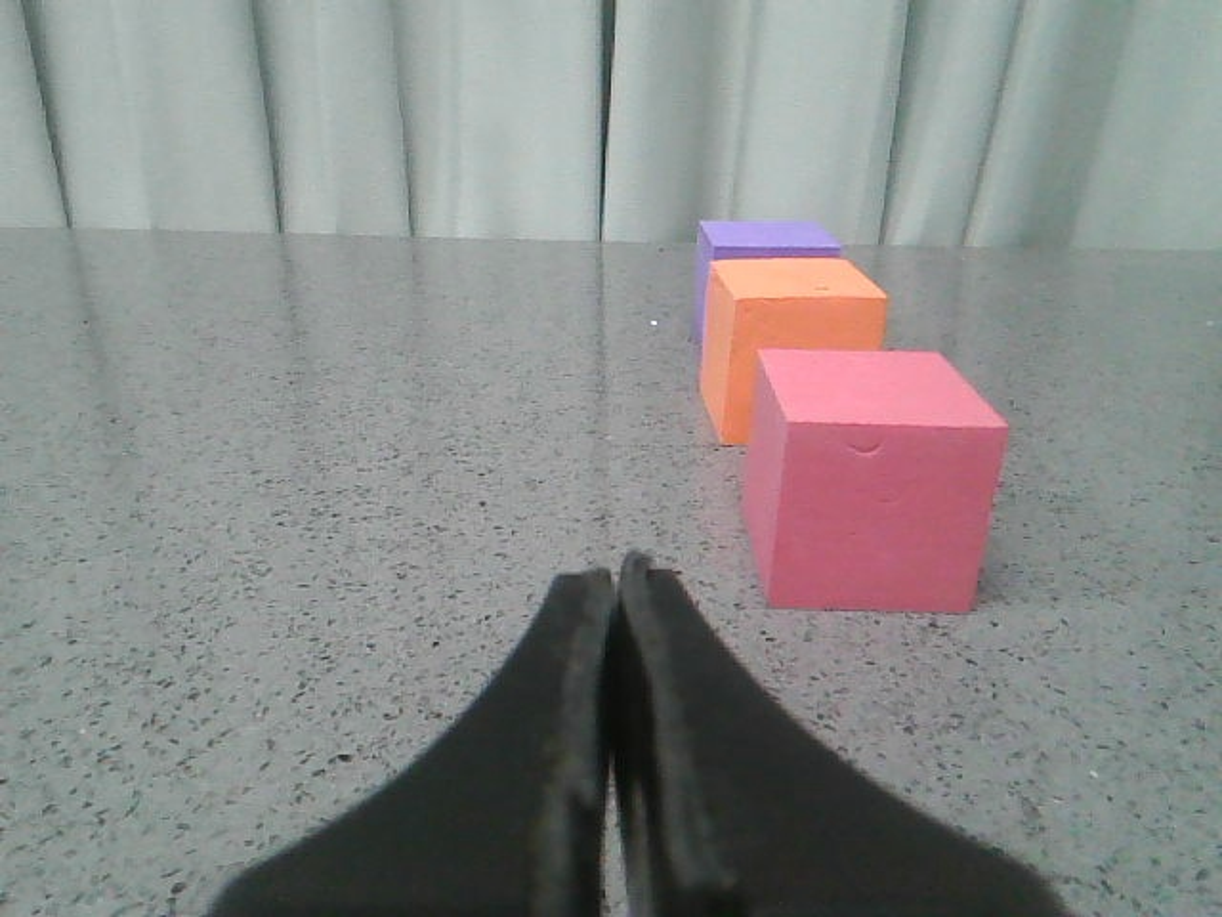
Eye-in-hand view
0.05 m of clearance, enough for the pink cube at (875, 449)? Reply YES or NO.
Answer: NO
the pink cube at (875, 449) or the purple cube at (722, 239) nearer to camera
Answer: the pink cube
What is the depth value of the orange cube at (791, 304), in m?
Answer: 0.354 m
